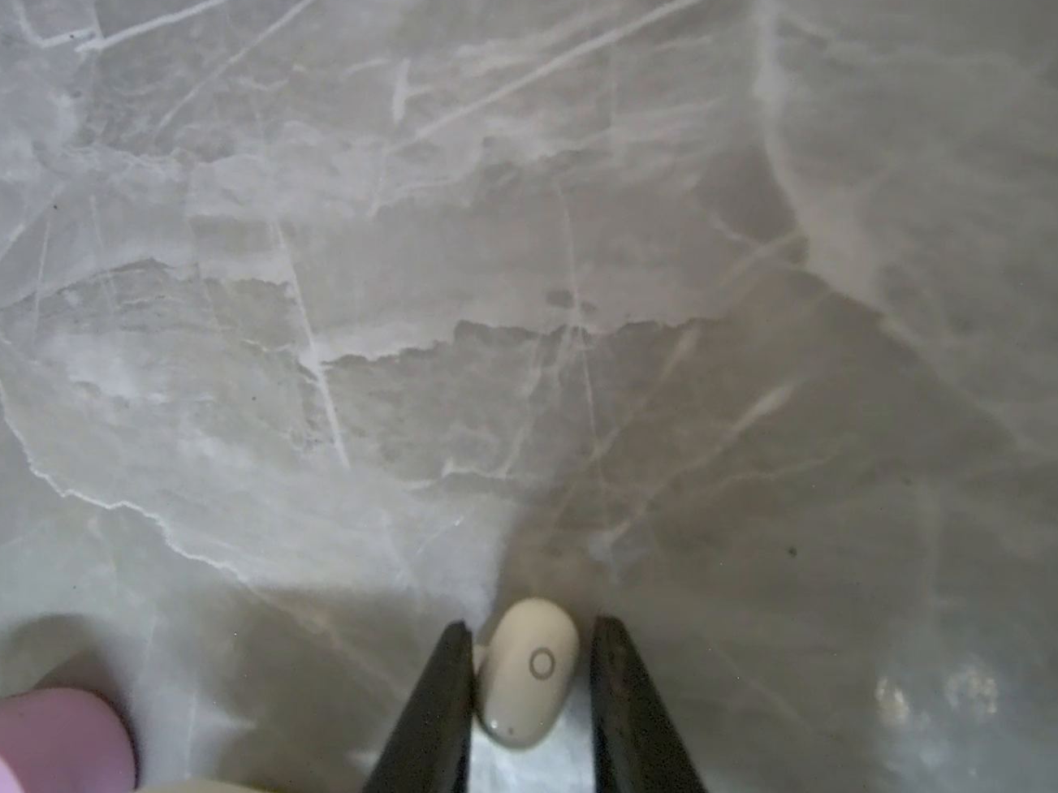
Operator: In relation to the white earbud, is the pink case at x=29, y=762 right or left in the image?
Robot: Left
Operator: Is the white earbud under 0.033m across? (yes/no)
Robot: Yes
